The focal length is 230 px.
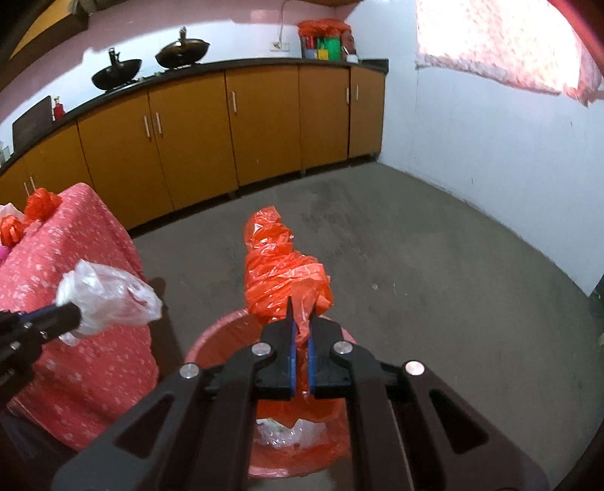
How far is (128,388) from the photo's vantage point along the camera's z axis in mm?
240

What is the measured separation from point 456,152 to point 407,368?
5.252 ft

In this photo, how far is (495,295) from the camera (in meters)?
0.67

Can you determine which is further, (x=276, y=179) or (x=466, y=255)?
(x=276, y=179)

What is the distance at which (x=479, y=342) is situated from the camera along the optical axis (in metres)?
0.54

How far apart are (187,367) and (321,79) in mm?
1492

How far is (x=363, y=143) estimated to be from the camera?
61.77 inches

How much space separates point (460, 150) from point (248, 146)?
1.31 metres

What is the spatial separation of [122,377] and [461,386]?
0.79m

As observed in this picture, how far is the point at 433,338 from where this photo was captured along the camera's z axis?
0.59 m

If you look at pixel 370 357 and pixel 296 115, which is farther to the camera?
pixel 296 115

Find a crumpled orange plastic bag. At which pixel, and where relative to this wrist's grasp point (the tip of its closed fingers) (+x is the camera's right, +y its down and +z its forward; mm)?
(279, 264), offset (-14, -25, 12)

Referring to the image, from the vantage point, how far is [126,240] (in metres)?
0.56

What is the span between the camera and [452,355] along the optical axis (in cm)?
53.1

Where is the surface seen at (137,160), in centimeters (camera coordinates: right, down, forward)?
(-78.1, -41.2, 85.5)

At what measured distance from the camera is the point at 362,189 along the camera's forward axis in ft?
4.45

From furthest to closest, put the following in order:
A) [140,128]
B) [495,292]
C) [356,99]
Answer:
[356,99] > [140,128] > [495,292]

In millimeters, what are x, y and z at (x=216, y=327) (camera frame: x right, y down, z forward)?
(-140, 136, 353)
